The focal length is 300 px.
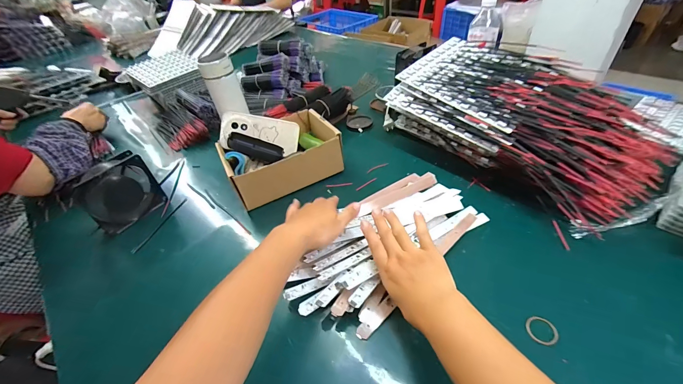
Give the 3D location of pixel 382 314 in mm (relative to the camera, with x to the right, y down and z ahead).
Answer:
(55, 167, 406)

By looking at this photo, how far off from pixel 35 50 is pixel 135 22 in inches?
24.24

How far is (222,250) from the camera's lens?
53.3 cm

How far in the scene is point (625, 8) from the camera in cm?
140.4

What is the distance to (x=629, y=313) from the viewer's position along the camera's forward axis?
38.0 centimetres

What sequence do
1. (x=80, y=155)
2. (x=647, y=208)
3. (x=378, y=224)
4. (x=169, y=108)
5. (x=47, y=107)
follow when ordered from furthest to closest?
1. (x=47, y=107)
2. (x=169, y=108)
3. (x=80, y=155)
4. (x=647, y=208)
5. (x=378, y=224)

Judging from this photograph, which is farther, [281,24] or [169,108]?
[281,24]

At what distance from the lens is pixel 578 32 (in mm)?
1550

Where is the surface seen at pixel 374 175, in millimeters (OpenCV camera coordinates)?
(69, -35, 619)

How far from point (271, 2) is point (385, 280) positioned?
2075 millimetres

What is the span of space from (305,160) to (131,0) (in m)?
2.139

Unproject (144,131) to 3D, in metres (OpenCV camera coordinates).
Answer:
(-0.626, -0.192, 0.950)

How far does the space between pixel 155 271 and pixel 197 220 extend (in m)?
0.119

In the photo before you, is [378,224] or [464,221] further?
[464,221]

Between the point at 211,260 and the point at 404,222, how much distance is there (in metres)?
0.338

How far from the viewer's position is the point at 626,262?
16.80 inches

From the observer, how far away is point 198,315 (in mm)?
272

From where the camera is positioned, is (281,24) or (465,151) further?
(281,24)

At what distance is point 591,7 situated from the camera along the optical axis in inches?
57.80

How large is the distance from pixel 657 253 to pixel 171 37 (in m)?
2.015

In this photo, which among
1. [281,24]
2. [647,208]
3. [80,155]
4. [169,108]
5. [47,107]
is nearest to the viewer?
[647,208]

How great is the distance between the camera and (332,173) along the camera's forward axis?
60.5 cm

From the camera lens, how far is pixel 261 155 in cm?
64.7
